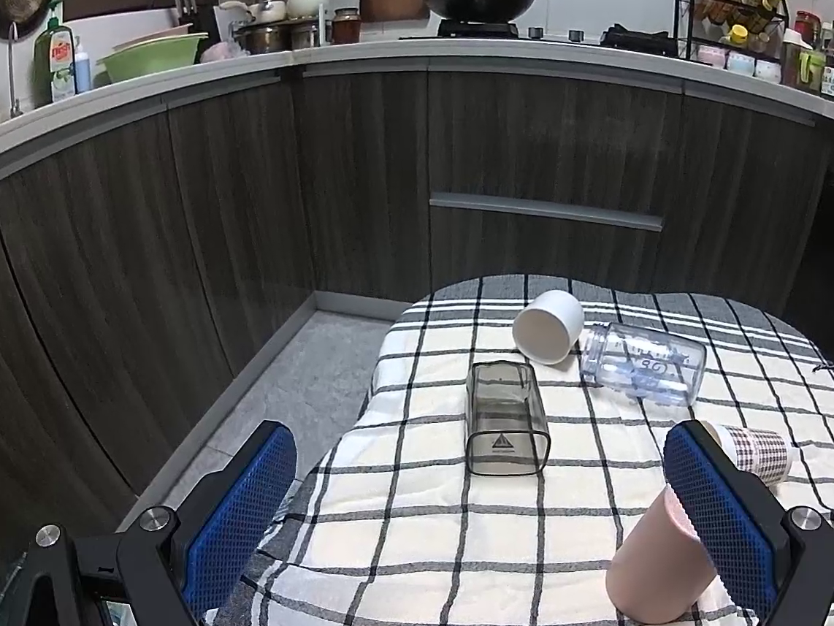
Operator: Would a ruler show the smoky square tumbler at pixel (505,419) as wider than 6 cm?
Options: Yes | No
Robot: Yes
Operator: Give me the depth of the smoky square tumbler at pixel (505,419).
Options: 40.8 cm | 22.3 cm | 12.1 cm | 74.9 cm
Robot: 40.8 cm
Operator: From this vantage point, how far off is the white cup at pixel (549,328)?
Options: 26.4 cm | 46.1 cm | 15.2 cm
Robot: 46.1 cm
